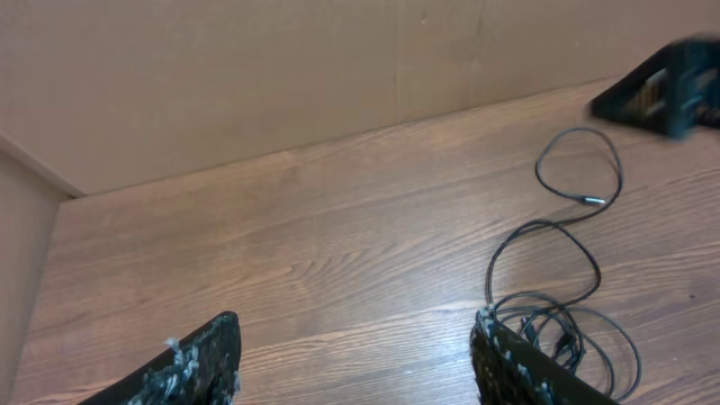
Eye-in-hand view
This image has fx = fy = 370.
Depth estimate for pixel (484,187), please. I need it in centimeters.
67.0
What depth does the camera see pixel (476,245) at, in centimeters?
61.7
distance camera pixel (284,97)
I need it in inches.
25.5
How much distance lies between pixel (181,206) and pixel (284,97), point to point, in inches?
11.9
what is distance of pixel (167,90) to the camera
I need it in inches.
23.4
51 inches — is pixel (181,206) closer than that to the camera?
yes
